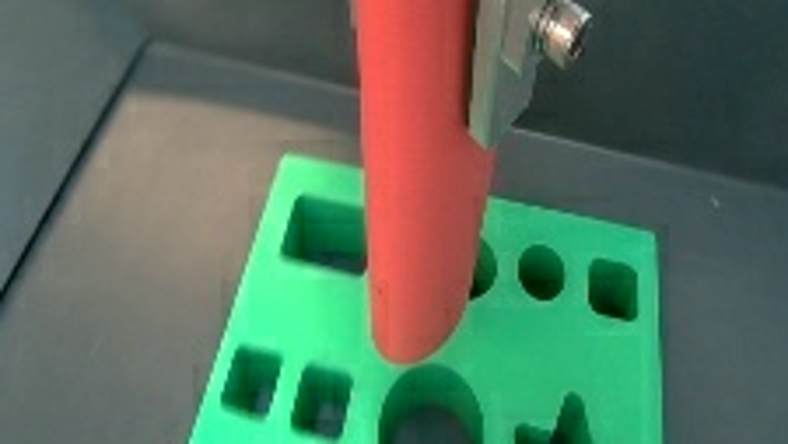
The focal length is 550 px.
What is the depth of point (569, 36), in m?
0.104
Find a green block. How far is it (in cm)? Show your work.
Position in the image: (544, 400)
Edges: (208, 386), (660, 386)
Size in pixels = 660 - 208 = 452 px
Actual size ~ 23.3 cm
Distance from the camera = focal length * actual size / size in pixels = 550 * 23.3 / 452 = 28.4 cm
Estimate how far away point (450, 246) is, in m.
0.170
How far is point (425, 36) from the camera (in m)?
0.115
